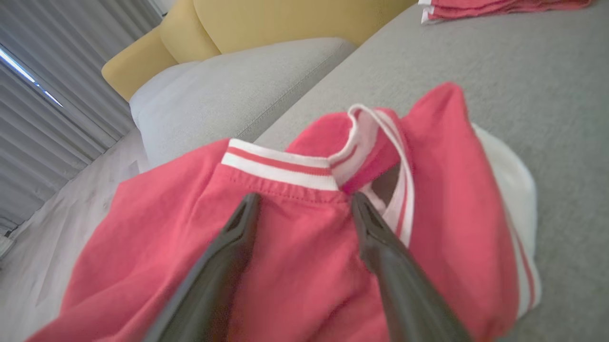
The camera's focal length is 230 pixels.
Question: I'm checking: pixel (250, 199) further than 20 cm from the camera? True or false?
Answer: False.

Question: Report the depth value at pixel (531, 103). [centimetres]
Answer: Around 13.7 cm.

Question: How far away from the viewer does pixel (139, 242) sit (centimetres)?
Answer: Around 11.1 cm.

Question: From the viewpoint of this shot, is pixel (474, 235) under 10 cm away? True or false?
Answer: True.

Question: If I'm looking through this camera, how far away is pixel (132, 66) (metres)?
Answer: Around 1.980 m.

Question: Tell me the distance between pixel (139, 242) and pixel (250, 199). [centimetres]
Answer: Around 6.4 cm.

